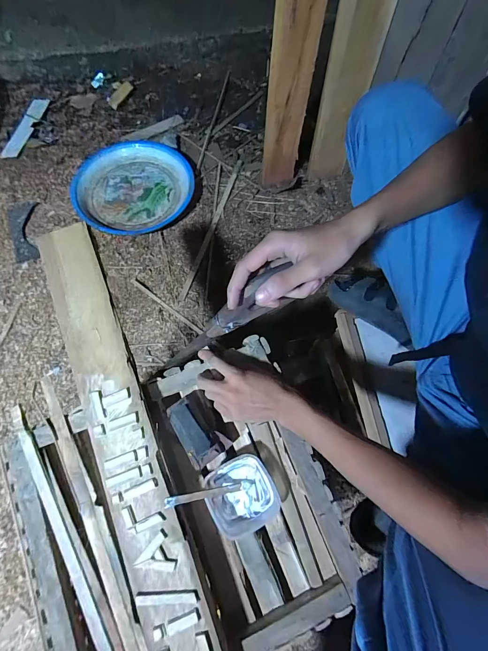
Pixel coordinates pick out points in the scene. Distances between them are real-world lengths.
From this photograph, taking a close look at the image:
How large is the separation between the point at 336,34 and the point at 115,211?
765mm

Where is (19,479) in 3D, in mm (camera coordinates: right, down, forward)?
(-319, 218, 439)

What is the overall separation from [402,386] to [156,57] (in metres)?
1.513

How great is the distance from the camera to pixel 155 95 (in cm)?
122.9

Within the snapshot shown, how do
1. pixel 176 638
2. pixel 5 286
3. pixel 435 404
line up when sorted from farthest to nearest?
1. pixel 5 286
2. pixel 435 404
3. pixel 176 638

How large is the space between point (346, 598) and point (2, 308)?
1080 millimetres

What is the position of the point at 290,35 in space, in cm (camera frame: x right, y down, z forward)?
(10.4, -65.3, 70.0)

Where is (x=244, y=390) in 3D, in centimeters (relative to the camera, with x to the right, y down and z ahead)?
(0.0, 9.2, 44.1)

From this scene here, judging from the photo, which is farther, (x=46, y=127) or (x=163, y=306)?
(x=46, y=127)

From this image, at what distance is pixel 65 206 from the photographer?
1.022 m

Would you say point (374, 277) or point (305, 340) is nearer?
point (374, 277)

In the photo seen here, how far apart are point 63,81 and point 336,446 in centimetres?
164.9

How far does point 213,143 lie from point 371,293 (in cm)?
86.0

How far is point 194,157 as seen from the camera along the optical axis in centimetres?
111.6

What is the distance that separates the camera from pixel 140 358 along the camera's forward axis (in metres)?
0.892

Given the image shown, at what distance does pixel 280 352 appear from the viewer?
0.915m

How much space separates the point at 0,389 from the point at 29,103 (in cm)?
113.4

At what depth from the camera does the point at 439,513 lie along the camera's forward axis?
0.284 metres

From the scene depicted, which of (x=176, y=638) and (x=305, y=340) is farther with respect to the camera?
(x=305, y=340)

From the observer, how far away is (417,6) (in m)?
0.700

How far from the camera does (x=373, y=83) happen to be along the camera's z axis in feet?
2.725

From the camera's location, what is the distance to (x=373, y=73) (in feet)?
2.662

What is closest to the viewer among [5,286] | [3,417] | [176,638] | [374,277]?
[176,638]
